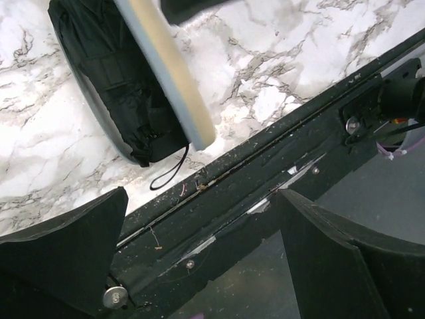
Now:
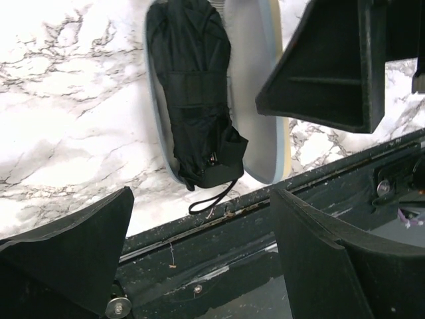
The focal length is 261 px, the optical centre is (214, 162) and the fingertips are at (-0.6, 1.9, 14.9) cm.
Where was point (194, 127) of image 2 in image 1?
[123, 105]
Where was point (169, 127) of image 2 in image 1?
[108, 115]
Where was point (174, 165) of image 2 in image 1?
[127, 149]
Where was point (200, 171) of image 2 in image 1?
[145, 146]
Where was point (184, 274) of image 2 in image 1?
[172, 253]
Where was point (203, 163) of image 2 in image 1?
[145, 137]
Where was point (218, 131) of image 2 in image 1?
[146, 102]
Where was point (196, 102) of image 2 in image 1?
[117, 80]
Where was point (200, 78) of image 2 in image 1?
[115, 57]
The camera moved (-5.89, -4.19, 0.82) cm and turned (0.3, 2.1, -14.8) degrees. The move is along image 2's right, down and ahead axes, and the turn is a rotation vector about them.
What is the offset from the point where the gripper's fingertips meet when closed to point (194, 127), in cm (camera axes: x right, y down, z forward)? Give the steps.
In image 1: (123, 105)
Lens distortion: small
Without the rotation = (123, 105) rotated by (-0.3, -2.1, 14.8) degrees = (130, 83)
Shift in x = 130 - 194 = -64 px
Pixels from centre = 130 - 214 = -84 px
Depth = (focal length * move right - pixels from centre * move ahead) / shift = (261 * (-5.89) - (-84) * 0.82) / (-64) = (-1537.29 - (-68.88)) / (-64) = -1468.41 / (-64) = 22.9 cm
Right of the camera = (x - centre x) * depth / focal length = (194 - 214) * 22.9 / 261 = -1.8 cm
Down from the camera = (y - centre y) * depth / focal length = (127 - 162) * 22.9 / 261 = -3.1 cm
From the fingertips = (right, down, depth) - fingertips = (-1.8, -3.1, 22.9) - (-0.6, 1.9, 14.9) = (-1.2, -5.0, 8.0) cm
Between the fingers? no
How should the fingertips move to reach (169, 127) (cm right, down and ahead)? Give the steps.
In image 1: (108, 115)
Lens distortion: small
Without the rotation = (108, 115) rotated by (-0.3, -2.1, 14.8) degrees = (113, 89)
Shift in x = 113 - 169 = -56 px
Pixels from centre = 113 - 214 = -101 px
Depth = (focal length * move right - pixels from centre * move ahead) / shift = (261 * (-5.89) - (-101) * 0.82) / (-56) = (-1537.29 - (-82.82)) / (-56) = -1454.47 / (-56) = 26.0 cm
Right of the camera = (x - centre x) * depth / focal length = (169 - 214) * 26.0 / 261 = -4.5 cm
Down from the camera = (y - centre y) * depth / focal length = (127 - 162) * 26.0 / 261 = -3.5 cm
From the fingertips = (right, down, depth) - fingertips = (-4.5, -3.5, 26.0) - (-0.6, 1.9, 14.9) = (-3.9, -5.4, 11.1) cm
Between the fingers? no
